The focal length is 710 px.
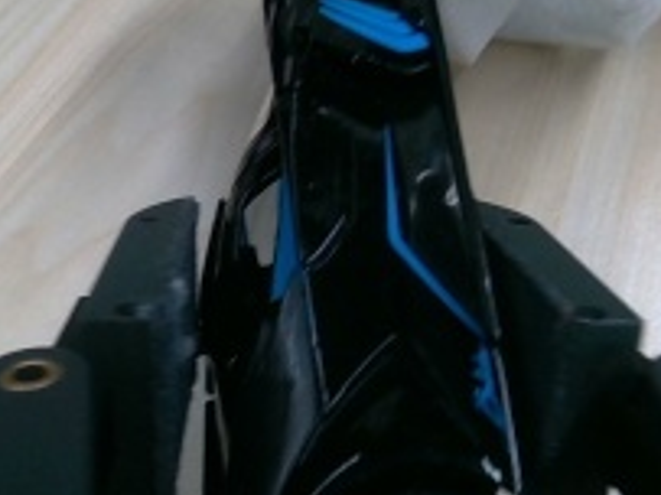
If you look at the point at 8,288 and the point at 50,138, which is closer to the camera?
the point at 8,288

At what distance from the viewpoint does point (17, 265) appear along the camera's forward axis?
0.153 meters

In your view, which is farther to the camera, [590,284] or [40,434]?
[590,284]

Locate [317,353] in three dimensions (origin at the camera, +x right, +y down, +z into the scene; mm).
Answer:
(-2, 12, 80)

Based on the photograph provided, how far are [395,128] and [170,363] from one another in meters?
0.041

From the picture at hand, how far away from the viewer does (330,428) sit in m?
0.076

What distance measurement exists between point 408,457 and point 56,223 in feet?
0.372

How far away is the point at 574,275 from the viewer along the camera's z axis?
0.083 meters

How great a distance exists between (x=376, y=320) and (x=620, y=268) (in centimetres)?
9.0

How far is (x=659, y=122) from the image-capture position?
0.174m

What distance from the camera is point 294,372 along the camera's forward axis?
0.080m

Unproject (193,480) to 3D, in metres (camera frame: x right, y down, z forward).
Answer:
(-0.022, 0.037, 0.113)

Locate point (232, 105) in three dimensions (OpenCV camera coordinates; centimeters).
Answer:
(-2.5, -3.6, 17.7)

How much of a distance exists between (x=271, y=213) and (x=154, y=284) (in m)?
0.021

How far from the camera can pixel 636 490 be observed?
2.82 inches

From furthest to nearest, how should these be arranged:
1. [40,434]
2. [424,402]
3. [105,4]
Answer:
[105,4] → [424,402] → [40,434]

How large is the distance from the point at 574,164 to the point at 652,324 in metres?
0.041

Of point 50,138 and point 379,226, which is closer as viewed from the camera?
point 379,226

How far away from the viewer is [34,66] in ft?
0.607

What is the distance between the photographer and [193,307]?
87 millimetres

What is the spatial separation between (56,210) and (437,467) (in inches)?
4.65

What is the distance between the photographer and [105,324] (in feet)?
0.233

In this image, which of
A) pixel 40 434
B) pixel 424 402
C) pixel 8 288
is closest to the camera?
pixel 40 434
